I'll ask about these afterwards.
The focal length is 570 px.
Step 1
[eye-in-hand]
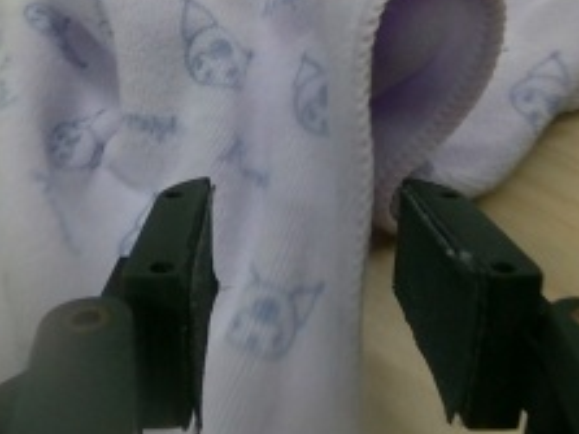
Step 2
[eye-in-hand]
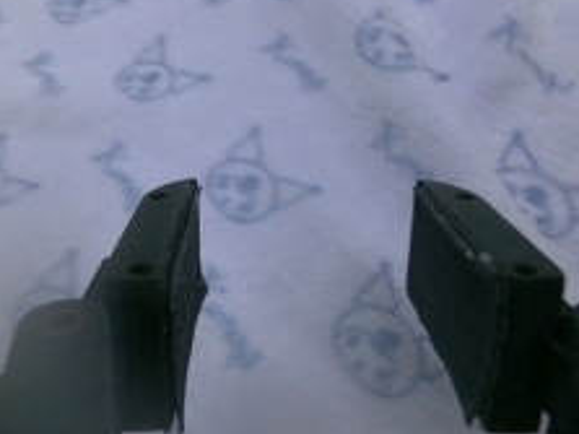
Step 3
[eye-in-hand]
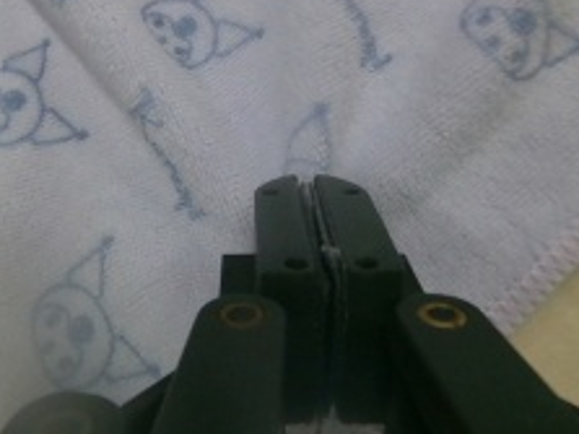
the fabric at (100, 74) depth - 0.162m
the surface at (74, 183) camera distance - 0.156m
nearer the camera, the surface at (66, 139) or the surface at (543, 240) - the surface at (543, 240)
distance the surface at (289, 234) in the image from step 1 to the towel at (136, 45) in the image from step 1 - 0.085m
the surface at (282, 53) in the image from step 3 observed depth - 0.160m
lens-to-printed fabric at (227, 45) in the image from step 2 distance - 0.196m
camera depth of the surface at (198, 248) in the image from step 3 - 0.142m
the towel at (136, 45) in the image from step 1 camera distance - 0.170m
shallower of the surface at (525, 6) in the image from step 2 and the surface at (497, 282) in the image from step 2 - the surface at (497, 282) in the image from step 2
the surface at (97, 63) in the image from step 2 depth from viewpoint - 0.201m
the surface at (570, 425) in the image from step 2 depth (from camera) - 0.070m
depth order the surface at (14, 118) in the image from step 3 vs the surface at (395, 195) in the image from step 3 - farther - the surface at (14, 118) in the image from step 3
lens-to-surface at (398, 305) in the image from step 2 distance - 0.146m
